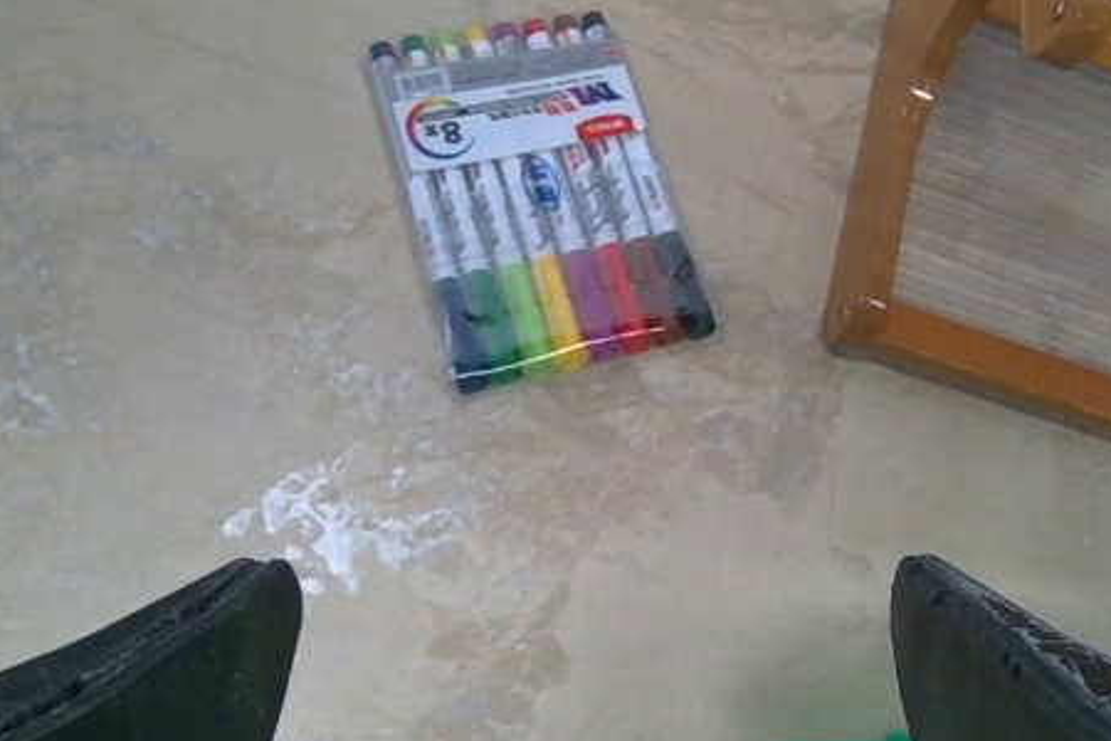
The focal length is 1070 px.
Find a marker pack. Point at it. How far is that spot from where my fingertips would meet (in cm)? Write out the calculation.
Where the fingertips would meet: at (589, 583), depth ≈ 14.8 cm
Marker pack: at (532, 176), depth ≈ 39.7 cm
Ahead = object depth - fingertip depth = 39.7 - 14.8 = 24.9 cm
Right of the fingertips ≈ -3.5 cm
Down from the fingertips ≈ -10.9 cm
Total distance = √(ahead² + right² + down²) = √(24.9² + (-3.5)² + (-10.9)²) = 27.4 cm
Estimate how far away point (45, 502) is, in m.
0.34
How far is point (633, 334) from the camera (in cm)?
39.1
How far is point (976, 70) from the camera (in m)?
0.47
